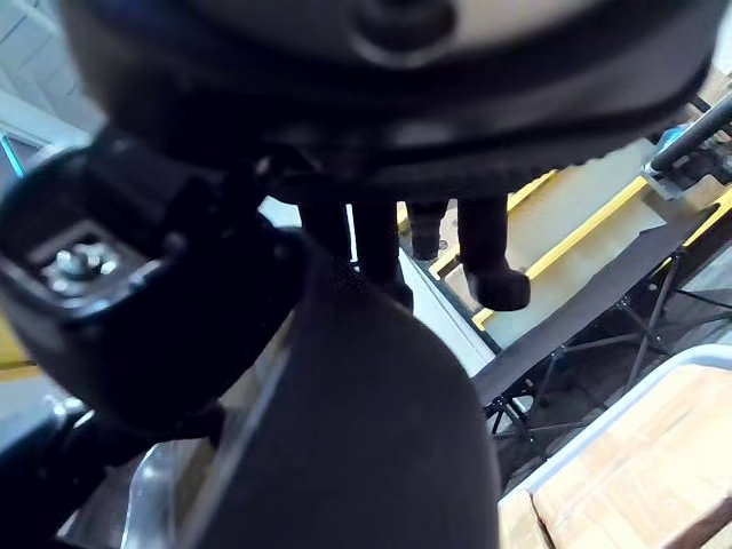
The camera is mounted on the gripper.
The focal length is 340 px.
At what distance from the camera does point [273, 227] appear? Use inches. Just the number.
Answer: 2.6
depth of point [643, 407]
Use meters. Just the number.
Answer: 0.354
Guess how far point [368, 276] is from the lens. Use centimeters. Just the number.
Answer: 12.0
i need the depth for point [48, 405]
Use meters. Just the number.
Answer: 0.063
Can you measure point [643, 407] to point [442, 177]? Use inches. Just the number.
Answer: 16.4
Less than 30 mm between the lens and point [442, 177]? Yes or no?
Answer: no
